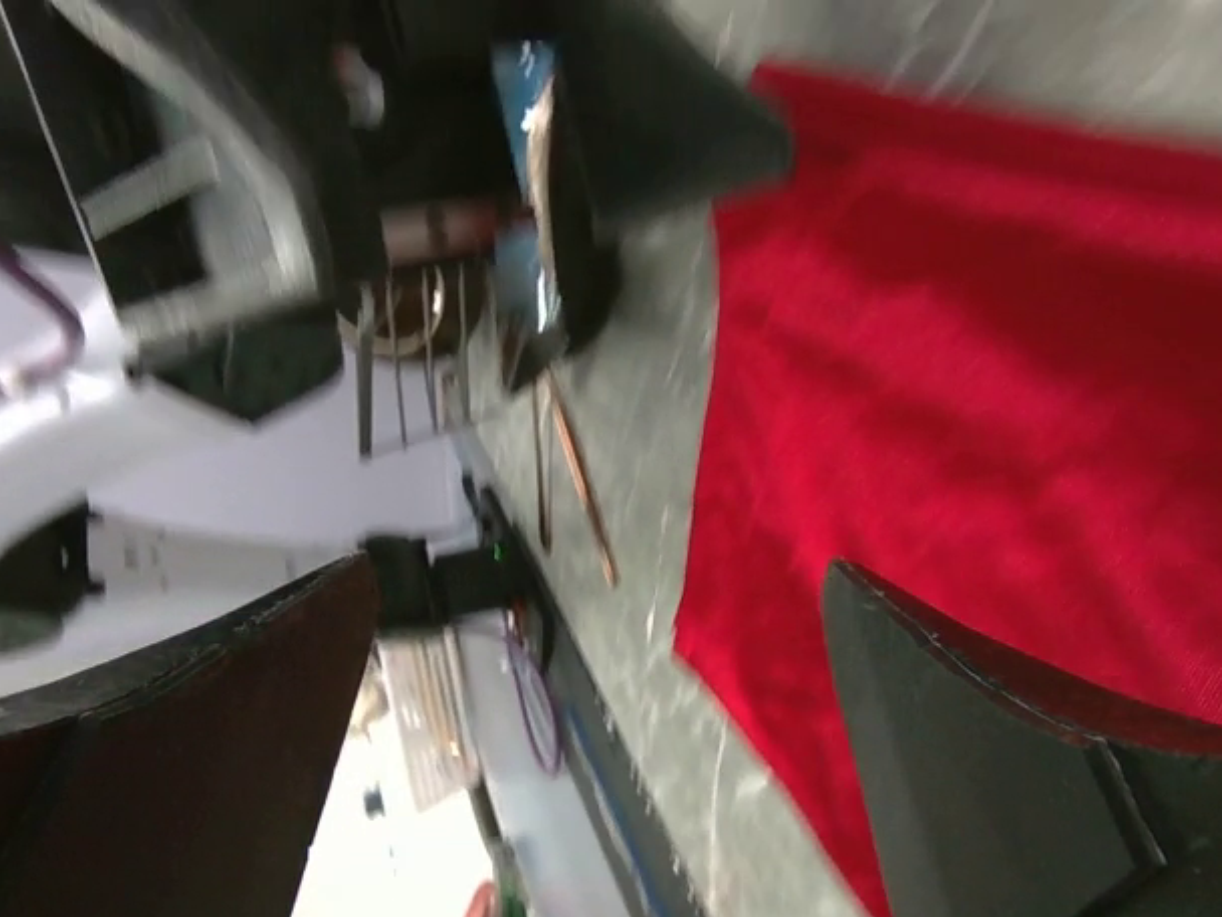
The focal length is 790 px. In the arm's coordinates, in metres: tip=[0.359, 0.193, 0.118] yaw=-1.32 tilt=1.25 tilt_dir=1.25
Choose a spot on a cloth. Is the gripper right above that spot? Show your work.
Cloth: pixel (979, 397)
Where the gripper would land: (1001, 504)
Error right in the image ≈ -0.010 m
Error up in the image ≈ 0.023 m
Image right, in the arm's axes = (cos(yaw), sin(yaw)) = (cos(-1.32), sin(-1.32)) = (0.248, -0.969)
Image up, in the arm's axes = (-sin(yaw), cos(yaw)) = (0.969, 0.248)
Move = error right × image right + error up × image up = -0.010 × (0.248, -0.969) + 0.023 × (0.969, 0.248) = (0.020, 0.015) m
Goal = tip + move = (0.359, 0.193) + (0.020, 0.015) = (0.379, 0.208) m
Length of the move = √(0.020² + 0.015²) = 0.025 m
Lined up (within 0.02 m)? 0.025 ≥ 0.02, so no
